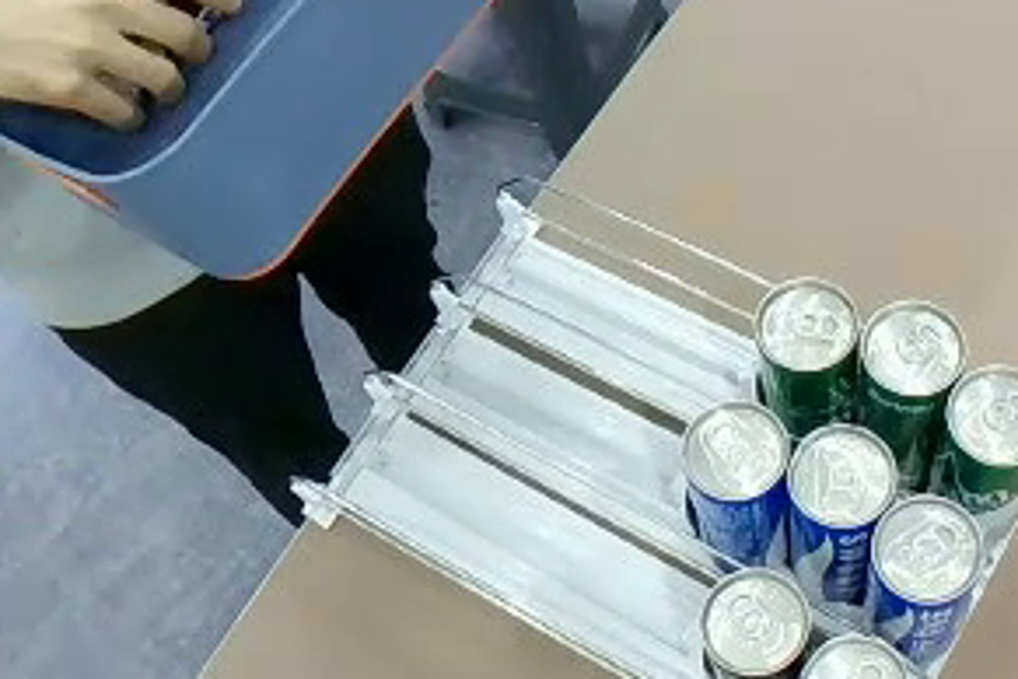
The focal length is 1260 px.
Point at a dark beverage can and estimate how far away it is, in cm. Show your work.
Position in the image: (757, 621)
Edge pixels: (704, 645), (806, 645)
Size in the image = 806 - 704 = 102 px
True size ≈ 4.7 cm
Depth = focal length · true size / size in the image = 1260 · 4.7 / 102 = 58.1 cm
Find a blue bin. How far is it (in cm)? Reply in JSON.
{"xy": [281, 131], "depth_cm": 53.3}
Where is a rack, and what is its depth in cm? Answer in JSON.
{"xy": [515, 456], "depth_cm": 75.7}
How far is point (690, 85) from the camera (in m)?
0.846
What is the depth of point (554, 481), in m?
0.747
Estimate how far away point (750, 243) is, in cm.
79.1
